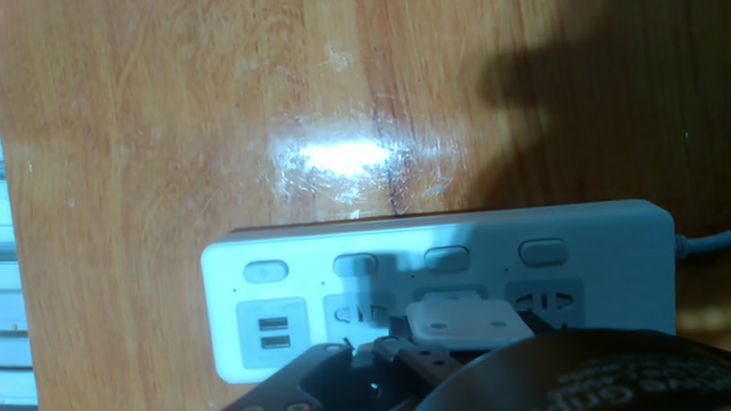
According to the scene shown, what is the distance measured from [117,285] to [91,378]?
5.7 centimetres

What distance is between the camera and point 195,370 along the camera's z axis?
285 millimetres

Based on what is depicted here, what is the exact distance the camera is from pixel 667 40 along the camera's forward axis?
0.793ft

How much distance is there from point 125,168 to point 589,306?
0.239 m

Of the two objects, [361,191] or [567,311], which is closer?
[567,311]

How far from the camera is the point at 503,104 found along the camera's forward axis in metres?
0.251

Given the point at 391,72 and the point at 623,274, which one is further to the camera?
the point at 391,72

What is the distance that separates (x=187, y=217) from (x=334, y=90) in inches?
4.00

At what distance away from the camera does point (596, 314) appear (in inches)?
9.15

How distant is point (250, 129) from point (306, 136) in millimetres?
29

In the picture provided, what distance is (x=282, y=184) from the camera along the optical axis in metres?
0.266

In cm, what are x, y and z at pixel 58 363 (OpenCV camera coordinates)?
(-17.6, 8.7, 29.0)

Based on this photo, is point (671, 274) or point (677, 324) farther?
point (677, 324)

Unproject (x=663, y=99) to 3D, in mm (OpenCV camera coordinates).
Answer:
(137, -51, 246)

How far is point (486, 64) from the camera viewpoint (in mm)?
249

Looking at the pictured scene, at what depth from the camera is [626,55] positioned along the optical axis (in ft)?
0.801

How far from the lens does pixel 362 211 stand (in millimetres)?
264

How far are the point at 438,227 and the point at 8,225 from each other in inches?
9.18

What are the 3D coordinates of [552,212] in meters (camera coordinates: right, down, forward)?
(0.081, 0.002, 0.233)

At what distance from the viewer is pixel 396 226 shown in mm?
235

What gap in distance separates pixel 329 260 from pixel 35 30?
193 mm
